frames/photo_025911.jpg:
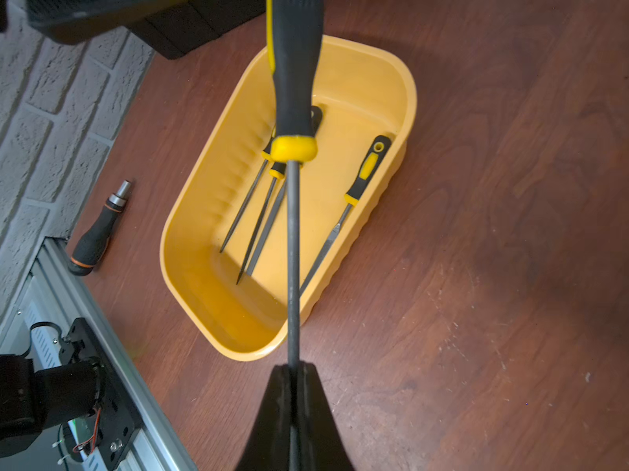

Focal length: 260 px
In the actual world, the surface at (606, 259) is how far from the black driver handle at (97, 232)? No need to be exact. 22 in
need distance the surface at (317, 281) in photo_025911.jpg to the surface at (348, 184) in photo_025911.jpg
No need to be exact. 4 in
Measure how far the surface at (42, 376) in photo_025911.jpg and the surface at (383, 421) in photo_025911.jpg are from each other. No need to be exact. 15 in
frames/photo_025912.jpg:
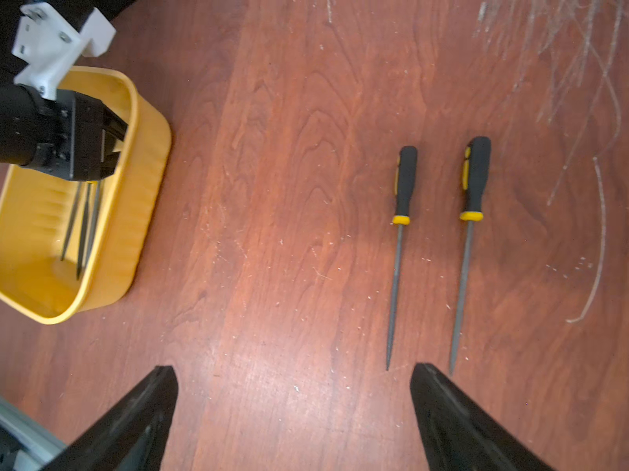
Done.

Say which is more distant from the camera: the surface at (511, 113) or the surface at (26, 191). the surface at (26, 191)
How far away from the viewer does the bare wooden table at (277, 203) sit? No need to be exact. 10 in
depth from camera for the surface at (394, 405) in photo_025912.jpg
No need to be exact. 9 in
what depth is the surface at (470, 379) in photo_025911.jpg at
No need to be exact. 8 in
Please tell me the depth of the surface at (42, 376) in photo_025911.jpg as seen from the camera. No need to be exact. 11 in
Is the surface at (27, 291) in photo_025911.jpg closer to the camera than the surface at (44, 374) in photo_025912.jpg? no
